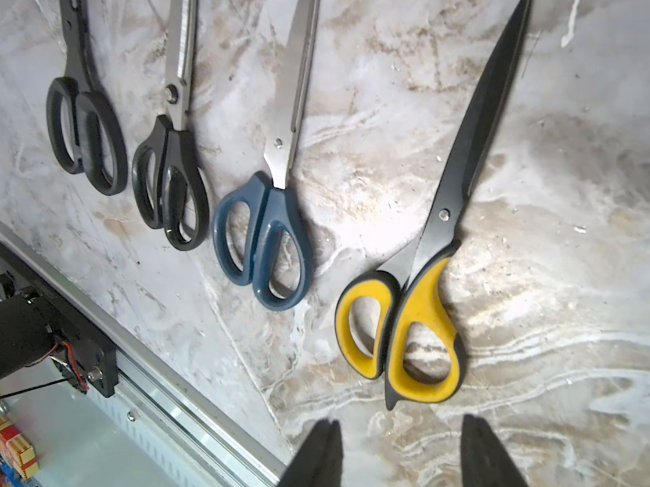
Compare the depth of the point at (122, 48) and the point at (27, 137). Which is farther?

the point at (27, 137)

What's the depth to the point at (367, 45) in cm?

Its depth is about 15.4 centimeters.

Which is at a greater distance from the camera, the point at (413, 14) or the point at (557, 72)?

The point at (413, 14), I'd say.

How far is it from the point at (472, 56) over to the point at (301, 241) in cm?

Looks like 11.8 centimeters.

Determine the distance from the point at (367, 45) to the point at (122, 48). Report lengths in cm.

About 16.9 centimeters apart.

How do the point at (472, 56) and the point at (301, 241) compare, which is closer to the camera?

It's the point at (472, 56).

